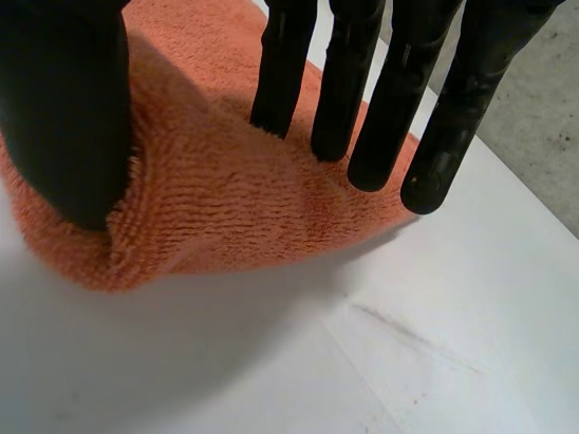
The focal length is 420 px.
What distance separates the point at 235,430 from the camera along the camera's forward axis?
0.384ft

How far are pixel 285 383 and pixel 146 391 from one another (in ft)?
0.146

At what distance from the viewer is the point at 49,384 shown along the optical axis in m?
0.105

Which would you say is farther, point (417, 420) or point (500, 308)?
point (500, 308)

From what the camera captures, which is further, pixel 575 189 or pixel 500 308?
pixel 575 189

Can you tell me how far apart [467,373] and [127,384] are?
0.510 feet

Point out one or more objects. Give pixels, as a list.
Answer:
- towel [229, 202]

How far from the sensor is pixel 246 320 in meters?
0.143

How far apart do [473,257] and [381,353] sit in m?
0.152

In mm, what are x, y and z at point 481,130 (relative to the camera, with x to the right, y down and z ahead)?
(283, -128, 613)

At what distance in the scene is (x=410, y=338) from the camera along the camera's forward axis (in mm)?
187

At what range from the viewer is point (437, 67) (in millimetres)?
629

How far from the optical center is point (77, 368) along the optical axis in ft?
0.355

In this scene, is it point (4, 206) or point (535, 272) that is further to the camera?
point (535, 272)

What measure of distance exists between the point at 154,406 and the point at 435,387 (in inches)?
4.69

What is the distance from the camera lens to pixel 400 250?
233 millimetres

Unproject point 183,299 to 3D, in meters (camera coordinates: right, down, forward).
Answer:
(-0.035, 0.027, 0.136)

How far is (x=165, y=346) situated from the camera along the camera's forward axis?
0.124 metres
